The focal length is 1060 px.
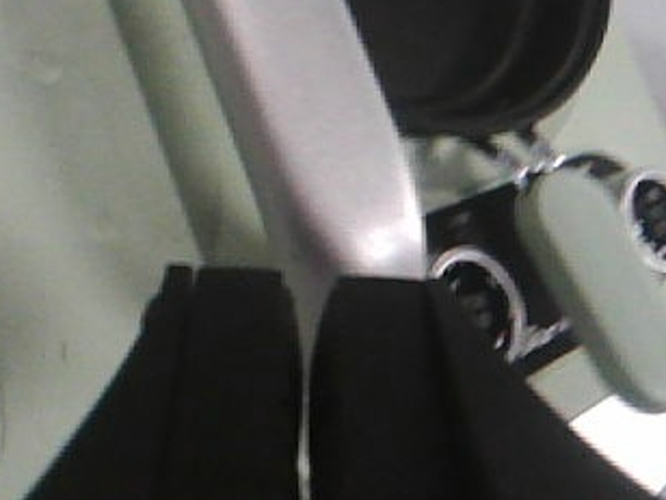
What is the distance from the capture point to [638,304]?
27.8cm

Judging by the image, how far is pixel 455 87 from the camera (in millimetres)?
311

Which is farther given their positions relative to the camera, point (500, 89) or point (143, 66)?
point (500, 89)

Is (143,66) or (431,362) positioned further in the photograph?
(143,66)

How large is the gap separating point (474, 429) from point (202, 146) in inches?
3.79

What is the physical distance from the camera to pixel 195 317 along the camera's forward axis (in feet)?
0.344

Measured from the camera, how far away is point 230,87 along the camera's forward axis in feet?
0.459

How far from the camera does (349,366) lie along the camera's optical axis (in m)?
0.100

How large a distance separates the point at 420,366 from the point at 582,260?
18.1cm

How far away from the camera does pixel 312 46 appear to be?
14.3 cm

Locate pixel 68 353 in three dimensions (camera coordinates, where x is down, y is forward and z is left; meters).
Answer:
(0.015, 0.159, 0.039)

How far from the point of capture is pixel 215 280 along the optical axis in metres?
0.111

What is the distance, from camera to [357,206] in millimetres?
137

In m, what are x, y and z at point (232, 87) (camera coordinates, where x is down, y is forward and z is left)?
(-0.021, 0.140, 0.013)

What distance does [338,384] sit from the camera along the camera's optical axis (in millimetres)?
98

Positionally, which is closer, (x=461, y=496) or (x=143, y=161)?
(x=461, y=496)

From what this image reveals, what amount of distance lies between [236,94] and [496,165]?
180 mm

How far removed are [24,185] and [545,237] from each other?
0.505 ft

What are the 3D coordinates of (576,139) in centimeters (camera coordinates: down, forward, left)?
(-3.5, 33.5, -7.7)

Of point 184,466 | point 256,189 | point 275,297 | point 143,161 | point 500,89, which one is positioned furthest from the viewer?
point 500,89

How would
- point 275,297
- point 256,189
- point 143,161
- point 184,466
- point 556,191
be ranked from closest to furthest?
point 184,466, point 275,297, point 256,189, point 143,161, point 556,191

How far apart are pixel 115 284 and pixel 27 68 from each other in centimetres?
3.6
